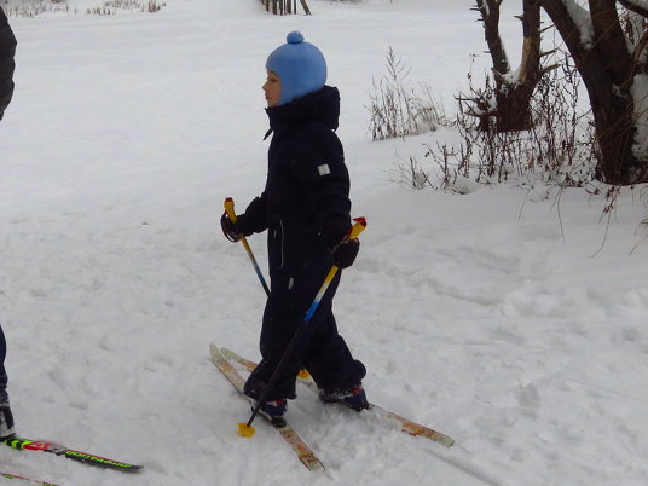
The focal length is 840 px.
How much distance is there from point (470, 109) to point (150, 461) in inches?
263

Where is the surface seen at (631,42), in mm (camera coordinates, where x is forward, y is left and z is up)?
(5787, -2102, 1381)

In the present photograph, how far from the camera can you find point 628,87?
219 inches

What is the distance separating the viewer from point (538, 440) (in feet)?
10.4

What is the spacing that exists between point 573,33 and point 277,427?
139 inches

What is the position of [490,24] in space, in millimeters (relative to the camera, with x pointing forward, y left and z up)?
(9568, -1905, 2518)

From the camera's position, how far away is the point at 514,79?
8.87 m

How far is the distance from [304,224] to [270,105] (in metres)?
0.51

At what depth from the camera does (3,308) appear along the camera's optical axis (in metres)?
5.24

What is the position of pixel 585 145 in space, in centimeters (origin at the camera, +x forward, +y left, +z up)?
(655, -200, 76)

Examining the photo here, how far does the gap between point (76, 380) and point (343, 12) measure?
29289mm

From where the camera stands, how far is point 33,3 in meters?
34.0

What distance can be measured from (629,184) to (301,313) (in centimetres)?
310

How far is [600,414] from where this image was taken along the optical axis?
331cm

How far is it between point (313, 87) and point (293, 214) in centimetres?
51

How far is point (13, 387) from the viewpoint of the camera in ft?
12.9

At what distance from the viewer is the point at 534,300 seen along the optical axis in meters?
4.46

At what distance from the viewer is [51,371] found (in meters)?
4.14
